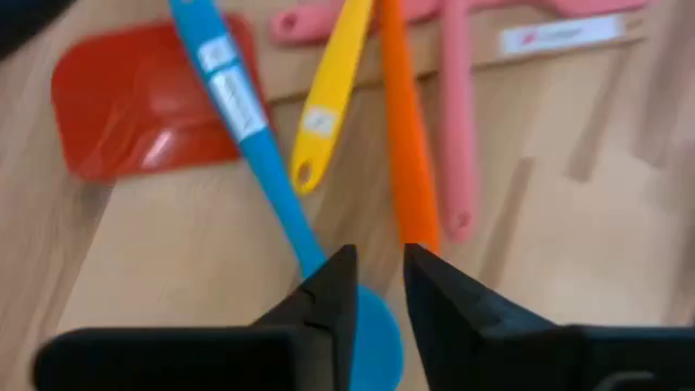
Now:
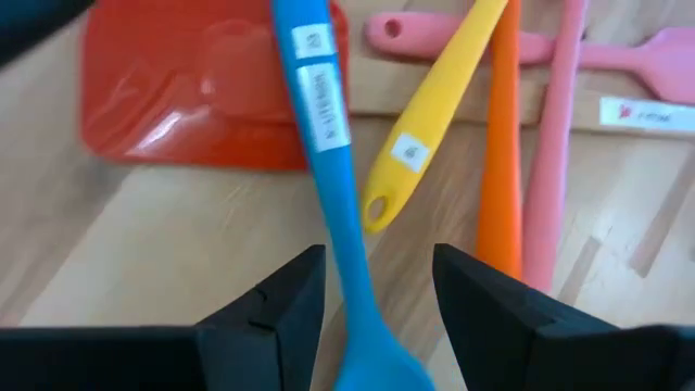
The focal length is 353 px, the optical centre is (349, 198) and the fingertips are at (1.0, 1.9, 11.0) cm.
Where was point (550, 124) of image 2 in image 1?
[446, 69]
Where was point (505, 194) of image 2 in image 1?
[410, 140]
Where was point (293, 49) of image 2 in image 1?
[204, 62]
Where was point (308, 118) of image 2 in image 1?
[229, 114]
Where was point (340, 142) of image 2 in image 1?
[256, 127]
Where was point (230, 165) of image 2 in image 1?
[186, 166]
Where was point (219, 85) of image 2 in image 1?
[164, 105]
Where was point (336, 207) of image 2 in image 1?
[269, 181]
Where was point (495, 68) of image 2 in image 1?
[383, 33]
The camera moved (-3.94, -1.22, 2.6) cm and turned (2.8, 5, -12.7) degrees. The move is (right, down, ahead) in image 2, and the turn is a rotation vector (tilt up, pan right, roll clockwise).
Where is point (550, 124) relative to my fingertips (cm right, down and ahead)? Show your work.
In image 1: (446, 69)
Lens distortion: small
Without the rotation = (446, 69) rotated by (-2.8, -5, 12.7) degrees = (436, 111)
Shift in x = 436 - 550 = -114 px
Pixels from centre = 436 - 349 = 87 px
Depth = (focal length * move right - pixels from centre * move ahead) / shift = (353 * (-3.94) - 87 * 2.6) / (-114) = (-1390.82 - 226.2) / (-114) = -1617.02 / (-114) = 14.2 cm
Right of the camera = (x - centre x) * depth / focal length = (550 - 349) * 14.2 / 353 = 8.1 cm
Down from the camera = (y - centre y) * depth / focal length = (124 - 198) * 14.2 / 353 = -3.0 cm
From the fingertips = (right, down, depth) - fingertips = (8.1, -3.0, 14.2) - (1.0, 1.9, 11.0) = (7.1, -4.9, 3.2) cm
Between the fingers? no
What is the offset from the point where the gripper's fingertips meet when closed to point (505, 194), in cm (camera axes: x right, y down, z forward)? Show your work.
In image 1: (410, 140)
Lens distortion: small
Without the rotation = (410, 140) rotated by (-2.8, -5, 12.7) degrees = (388, 169)
Shift in x = 388 - 505 = -117 px
Pixels from centre = 388 - 349 = 39 px
Depth = (focal length * move right - pixels from centre * move ahead) / shift = (353 * (-3.94) - 39 * 2.6) / (-117) = (-1390.82 - 101.4) / (-117) = -1492.22 / (-117) = 12.8 cm
Right of the camera = (x - centre x) * depth / focal length = (505 - 349) * 12.8 / 353 = 5.7 cm
Down from the camera = (y - centre y) * depth / focal length = (194 - 198) * 12.8 / 353 = -0.1 cm
From the fingertips = (right, down, depth) - fingertips = (5.7, -0.1, 12.8) - (1.0, 1.9, 11.0) = (4.7, -2.0, 1.8) cm
Between the fingers? no
